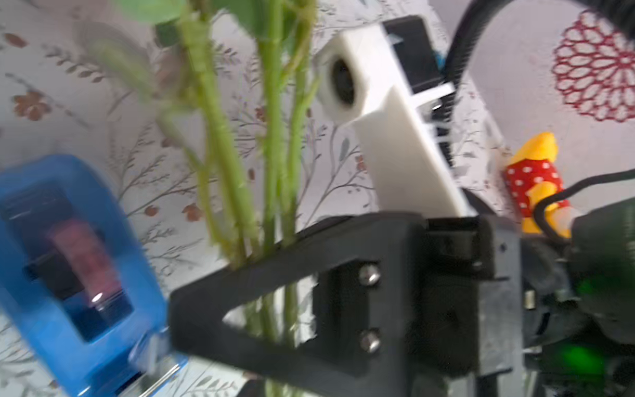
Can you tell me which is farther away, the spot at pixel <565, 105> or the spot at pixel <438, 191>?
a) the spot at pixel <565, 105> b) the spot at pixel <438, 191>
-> a
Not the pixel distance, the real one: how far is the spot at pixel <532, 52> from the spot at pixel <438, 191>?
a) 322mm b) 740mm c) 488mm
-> c
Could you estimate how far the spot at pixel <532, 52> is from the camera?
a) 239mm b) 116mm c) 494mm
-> c
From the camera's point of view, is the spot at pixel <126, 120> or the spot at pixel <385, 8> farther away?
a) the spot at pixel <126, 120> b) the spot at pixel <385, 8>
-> b
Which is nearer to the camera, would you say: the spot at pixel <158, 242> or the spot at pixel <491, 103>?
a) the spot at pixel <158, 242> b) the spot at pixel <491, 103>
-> a
